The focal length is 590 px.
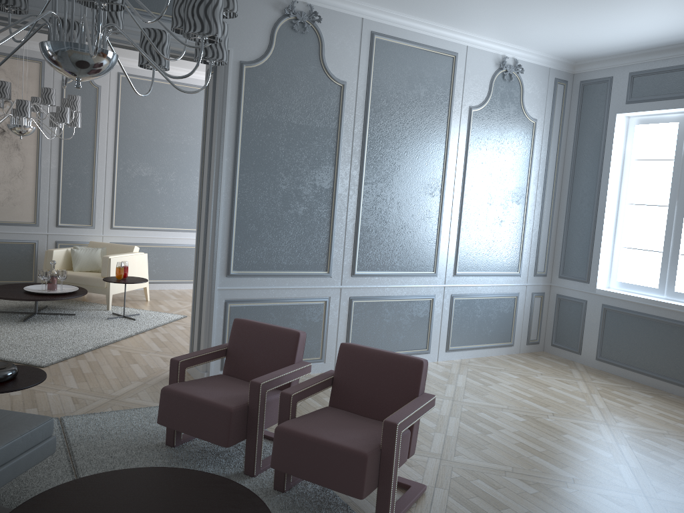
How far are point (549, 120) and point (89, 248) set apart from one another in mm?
4961

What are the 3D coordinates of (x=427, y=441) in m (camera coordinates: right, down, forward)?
(0.49, 1.11, 3.38)

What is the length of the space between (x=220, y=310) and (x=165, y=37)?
7.06ft

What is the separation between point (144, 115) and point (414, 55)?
3.86m

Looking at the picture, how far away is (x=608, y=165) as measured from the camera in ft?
17.1

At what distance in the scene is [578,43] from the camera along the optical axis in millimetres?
4859

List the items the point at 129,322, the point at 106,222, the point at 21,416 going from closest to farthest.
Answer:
1. the point at 21,416
2. the point at 129,322
3. the point at 106,222

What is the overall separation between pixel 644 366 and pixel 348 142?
306 cm

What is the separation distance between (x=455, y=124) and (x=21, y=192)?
480 centimetres

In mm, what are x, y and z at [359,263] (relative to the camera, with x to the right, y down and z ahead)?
(137, 134, 4574)

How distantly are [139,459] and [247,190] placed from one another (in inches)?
73.7

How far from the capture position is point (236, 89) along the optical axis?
3.92 meters

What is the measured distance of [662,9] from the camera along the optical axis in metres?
3.92

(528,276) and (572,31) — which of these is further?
(528,276)

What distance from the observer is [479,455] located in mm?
3240

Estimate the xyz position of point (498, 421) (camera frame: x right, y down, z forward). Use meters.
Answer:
(1.00, 1.12, 3.78)

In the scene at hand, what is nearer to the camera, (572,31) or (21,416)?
(21,416)

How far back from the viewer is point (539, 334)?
18.7 ft

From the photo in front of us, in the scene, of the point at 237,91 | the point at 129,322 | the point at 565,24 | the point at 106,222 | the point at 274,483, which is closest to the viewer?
the point at 274,483

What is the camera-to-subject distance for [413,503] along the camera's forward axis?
8.64 feet

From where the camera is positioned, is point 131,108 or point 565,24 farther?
point 131,108

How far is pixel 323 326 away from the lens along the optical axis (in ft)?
14.7

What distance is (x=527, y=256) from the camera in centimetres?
552
